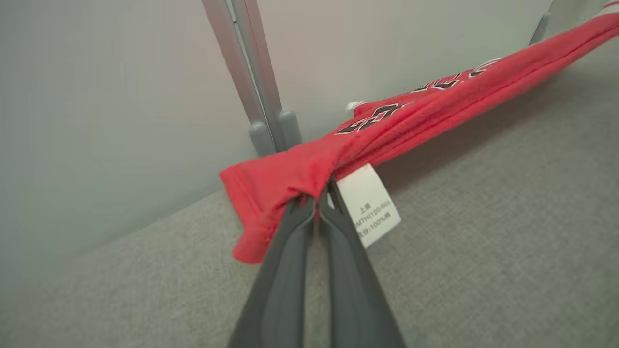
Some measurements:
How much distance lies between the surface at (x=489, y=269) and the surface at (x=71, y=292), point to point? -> 29.1 cm.
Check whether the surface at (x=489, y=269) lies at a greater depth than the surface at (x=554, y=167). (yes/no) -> No.
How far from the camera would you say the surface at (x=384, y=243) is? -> 15.4 cm.
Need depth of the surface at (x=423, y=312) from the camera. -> 12.4 cm.
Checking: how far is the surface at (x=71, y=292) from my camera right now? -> 16.7 cm.
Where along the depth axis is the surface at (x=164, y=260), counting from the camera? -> 17.3 cm.
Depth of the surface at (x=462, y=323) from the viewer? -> 11.7 cm.
